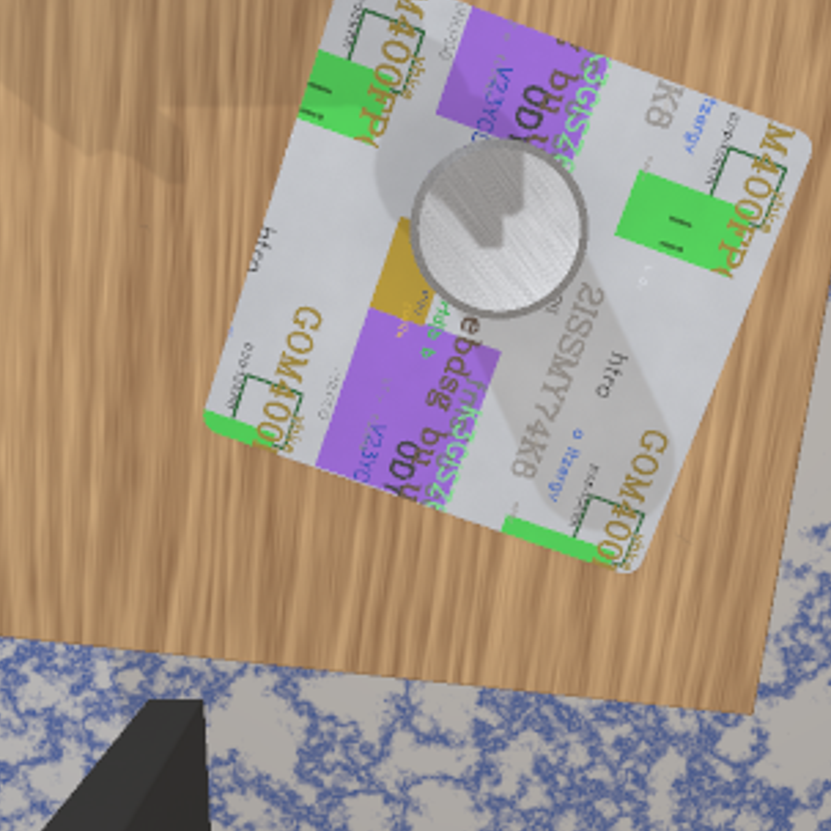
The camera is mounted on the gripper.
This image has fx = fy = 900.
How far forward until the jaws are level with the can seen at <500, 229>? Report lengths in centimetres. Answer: Roughly 25.9 centimetres ahead of the tips.
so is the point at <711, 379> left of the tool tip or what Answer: no
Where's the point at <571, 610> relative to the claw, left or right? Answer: Right, no doubt.
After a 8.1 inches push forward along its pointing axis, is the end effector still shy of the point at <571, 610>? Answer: yes
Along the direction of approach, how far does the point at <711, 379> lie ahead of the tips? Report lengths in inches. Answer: About 14.6 inches, forward only.
